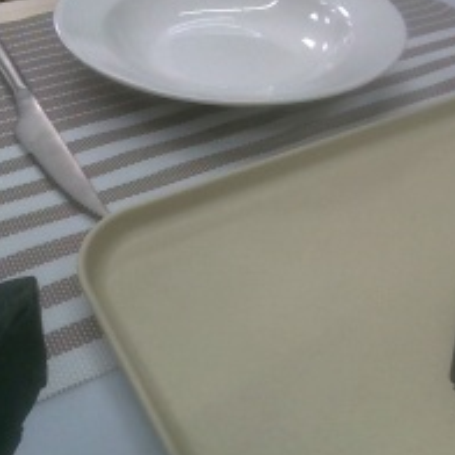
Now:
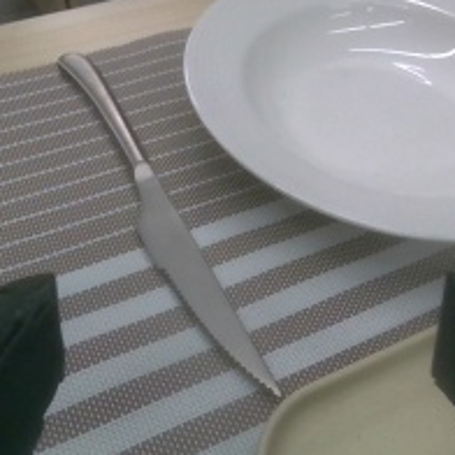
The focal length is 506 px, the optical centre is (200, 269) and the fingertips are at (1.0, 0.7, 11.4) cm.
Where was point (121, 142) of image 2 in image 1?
[8, 78]
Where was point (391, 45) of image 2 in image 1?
[225, 5]
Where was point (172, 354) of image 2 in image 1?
[32, 206]
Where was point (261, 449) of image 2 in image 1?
[81, 254]
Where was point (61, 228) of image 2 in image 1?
out of view
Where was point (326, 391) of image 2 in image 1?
[147, 212]
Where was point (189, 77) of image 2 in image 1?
[57, 19]
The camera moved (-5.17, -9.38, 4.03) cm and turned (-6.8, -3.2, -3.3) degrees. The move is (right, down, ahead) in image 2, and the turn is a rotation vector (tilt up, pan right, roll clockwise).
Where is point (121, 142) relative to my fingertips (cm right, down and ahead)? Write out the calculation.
Match in image 1: (8, 78)
Lens distortion: small
Corrected for the turn = (8, 78) rotated by (6.8, 3.2, 3.3) degrees = (44, 0)
Parallax in y = 0 - 142 = -142 px
Pixels from centre = 0 - 269 = -269 px
Depth = (focal length · move down - pixels from centre · move ahead) / parallax = (506 · (-9.38) - (-269) · 4.03) / (-142) = (-4746.28 - (-1084.07)) / (-142) = -3662.21 / (-142) = 25.8 cm
Right of the camera = (x - centre x) · depth / focal length = (121 - 200) · 25.8 / 506 = -4.0 cm
Down from the camera = (y - centre y) · depth / focal length = (142 - 269) · 25.8 / 506 = -6.5 cm
From the fingertips = (right, down, depth) - fingertips = (-4.0, -6.5, 25.8) - (1.0, 0.7, 11.4) = (-5.0, -7.2, 14.4) cm
Would closing now pinch that exact spot? no
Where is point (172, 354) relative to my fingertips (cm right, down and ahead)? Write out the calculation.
Match in image 1: (32, 206)
Lens distortion: small
Corrected for the turn = (32, 206) rotated by (6.8, 3.2, 3.3) degrees = (65, 136)
Parallax in y = 136 - 354 = -218 px
Pixels from centre = 136 - 269 = -133 px
Depth = (focal length · move down - pixels from centre · move ahead) / parallax = (506 · (-9.38) - (-133) · 4.03) / (-218) = (-4746.28 - (-535.99)) / (-218) = -4210.29 / (-218) = 19.3 cm
Right of the camera = (x - centre x) · depth / focal length = (172 - 200) · 19.3 / 506 = -1.1 cm
Down from the camera = (y - centre y) · depth / focal length = (354 - 269) · 19.3 / 506 = 3.2 cm
From the fingertips = (right, down, depth) - fingertips = (-1.1, 3.2, 19.3) - (1.0, 0.7, 11.4) = (-2.1, 2.5, 7.9) cm
Would closing now pinch that exact spot? no
